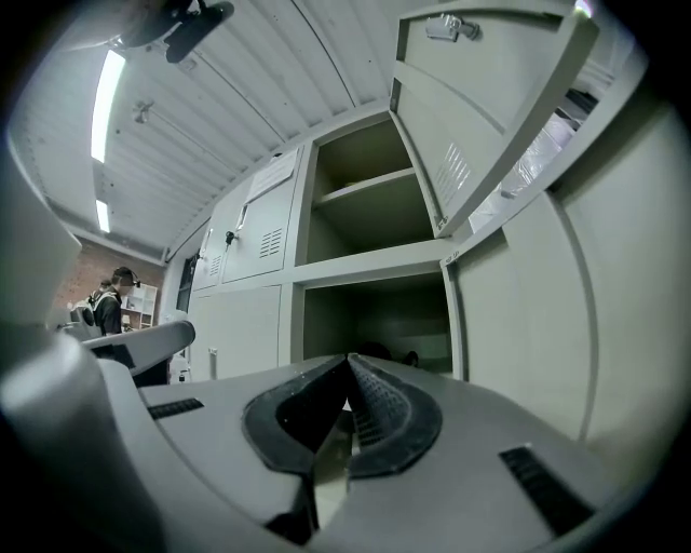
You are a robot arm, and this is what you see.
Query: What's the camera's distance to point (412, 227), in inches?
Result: ~19.1 inches
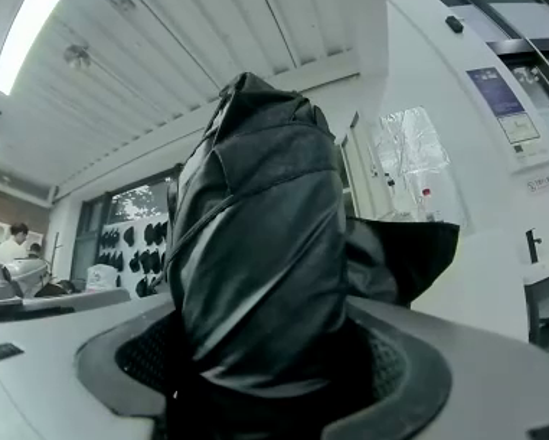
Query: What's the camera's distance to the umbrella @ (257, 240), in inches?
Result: ~3.4 inches
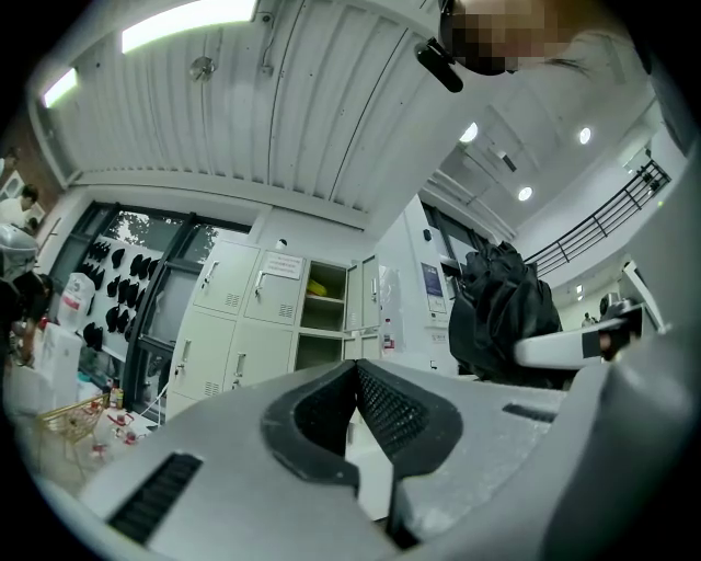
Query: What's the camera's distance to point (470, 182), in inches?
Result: ~138.5 inches
